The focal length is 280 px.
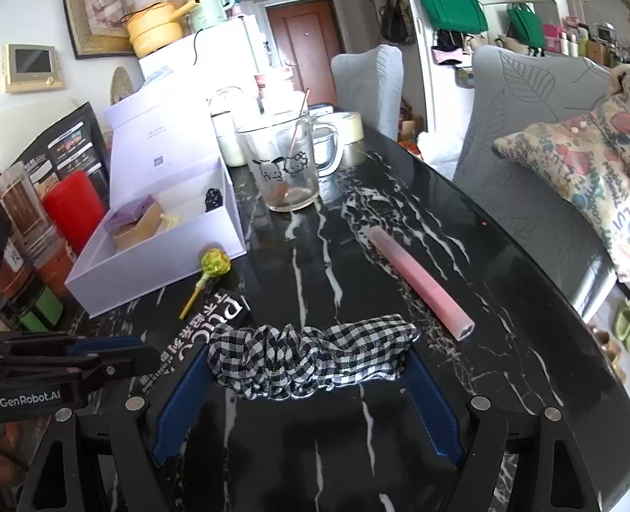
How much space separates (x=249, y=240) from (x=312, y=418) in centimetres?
21.1

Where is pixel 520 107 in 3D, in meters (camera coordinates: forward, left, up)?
(0.329, -0.352, 0.258)

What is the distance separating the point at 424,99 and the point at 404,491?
2192 mm

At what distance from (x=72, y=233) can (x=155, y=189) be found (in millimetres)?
167

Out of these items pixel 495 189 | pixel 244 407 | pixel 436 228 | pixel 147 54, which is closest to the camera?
pixel 244 407

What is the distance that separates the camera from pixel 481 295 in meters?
0.18

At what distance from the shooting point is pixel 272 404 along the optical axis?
0.510 ft

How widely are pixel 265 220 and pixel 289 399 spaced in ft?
0.74

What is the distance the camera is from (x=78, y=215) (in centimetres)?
32.6

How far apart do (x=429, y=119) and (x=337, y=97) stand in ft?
4.05

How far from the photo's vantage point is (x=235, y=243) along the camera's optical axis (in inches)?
11.02

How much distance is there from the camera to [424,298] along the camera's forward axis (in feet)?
0.62

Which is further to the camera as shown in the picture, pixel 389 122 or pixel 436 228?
pixel 389 122

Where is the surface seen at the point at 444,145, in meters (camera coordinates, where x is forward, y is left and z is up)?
(1.759, -0.938, 0.810)

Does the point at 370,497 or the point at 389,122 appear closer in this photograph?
the point at 370,497

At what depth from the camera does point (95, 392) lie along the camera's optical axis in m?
0.17

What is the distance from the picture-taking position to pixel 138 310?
0.25 meters

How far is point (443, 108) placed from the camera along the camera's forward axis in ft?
5.56

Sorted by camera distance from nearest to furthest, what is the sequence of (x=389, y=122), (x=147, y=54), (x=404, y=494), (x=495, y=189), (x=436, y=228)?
(x=404, y=494) → (x=436, y=228) → (x=495, y=189) → (x=389, y=122) → (x=147, y=54)

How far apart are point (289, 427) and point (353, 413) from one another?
39mm

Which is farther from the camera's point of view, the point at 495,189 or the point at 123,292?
the point at 495,189

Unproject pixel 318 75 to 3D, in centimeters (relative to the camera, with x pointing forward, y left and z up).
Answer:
(333.1, -6.9, 252.9)

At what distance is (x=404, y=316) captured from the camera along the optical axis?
189 millimetres
